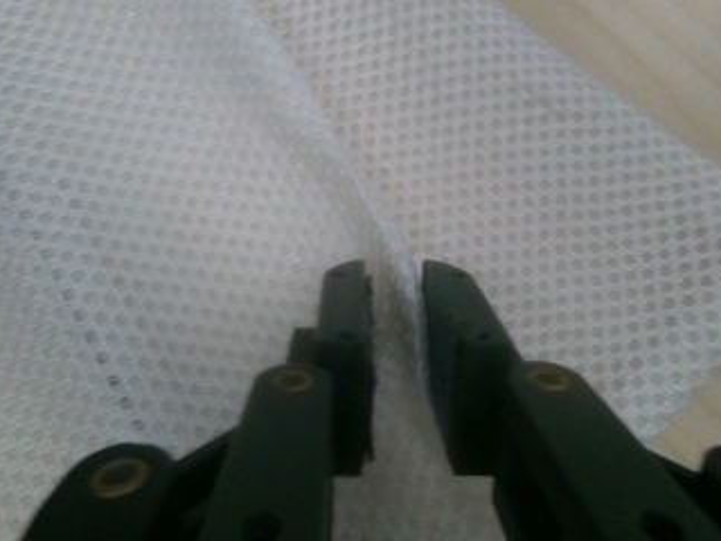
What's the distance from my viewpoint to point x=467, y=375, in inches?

roughly 2.9 in

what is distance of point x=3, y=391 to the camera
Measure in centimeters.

roughly 10.0 cm

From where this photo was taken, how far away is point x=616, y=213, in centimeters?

roughly 11.5 cm

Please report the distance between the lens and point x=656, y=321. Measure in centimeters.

roughly 10.9 cm

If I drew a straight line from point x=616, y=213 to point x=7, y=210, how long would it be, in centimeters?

roughly 13.6 cm

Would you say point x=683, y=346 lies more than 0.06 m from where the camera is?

yep

